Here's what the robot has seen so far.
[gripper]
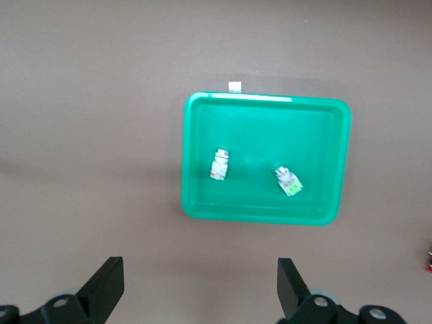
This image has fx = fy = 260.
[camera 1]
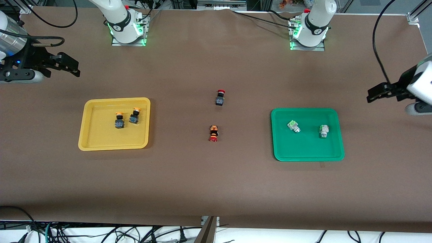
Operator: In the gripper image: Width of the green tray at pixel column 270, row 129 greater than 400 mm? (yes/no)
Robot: no
